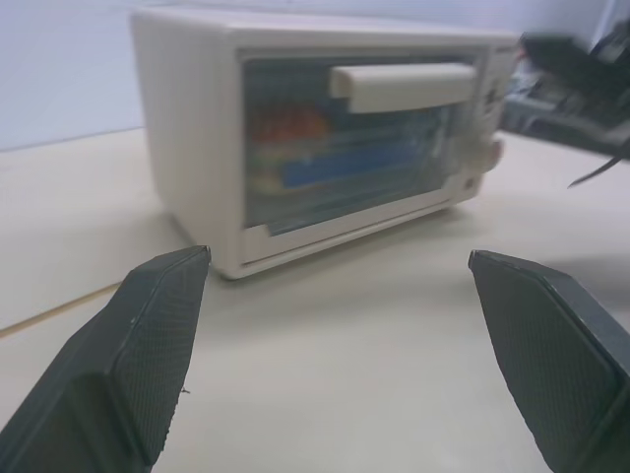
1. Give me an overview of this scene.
A small oven with a glass door sits on a light-coloured surface, with blurry orange and blue things visible inside it. Two dark, ridged gripper fingers reach in from the lower corners, and some dark, out-of-focus equipment is at the upper right.
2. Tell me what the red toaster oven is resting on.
The toaster oven is actually white, and it's resting on a pale, flat surface.
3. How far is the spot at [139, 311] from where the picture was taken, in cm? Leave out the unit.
6.5
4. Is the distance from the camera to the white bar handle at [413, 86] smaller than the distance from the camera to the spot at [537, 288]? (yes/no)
no
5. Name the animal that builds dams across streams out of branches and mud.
Beavers build dams across streams out of branches and mud.
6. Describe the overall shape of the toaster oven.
Boxy, like a rectangular block
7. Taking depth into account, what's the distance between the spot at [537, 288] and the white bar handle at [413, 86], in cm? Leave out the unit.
22.1
